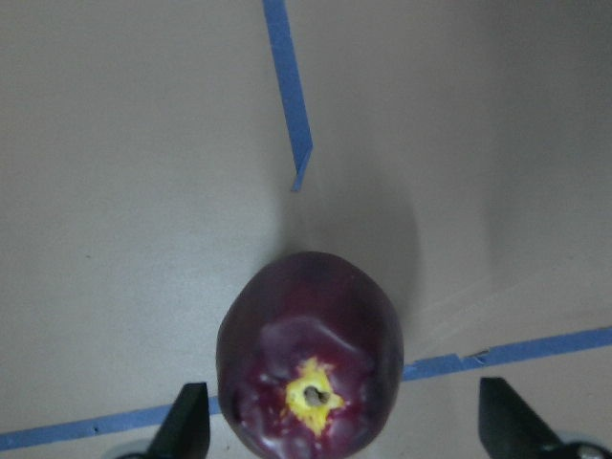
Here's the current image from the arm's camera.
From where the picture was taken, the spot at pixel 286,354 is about 5.7in away.
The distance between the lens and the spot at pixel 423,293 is 8.4in.
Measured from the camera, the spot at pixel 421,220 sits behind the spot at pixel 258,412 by 2.5in.
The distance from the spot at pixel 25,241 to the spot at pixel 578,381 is 11.1in.
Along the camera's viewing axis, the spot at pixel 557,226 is 8.1in out.
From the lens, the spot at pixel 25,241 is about 8.6in away.
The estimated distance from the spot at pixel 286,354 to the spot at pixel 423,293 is 3.7in.
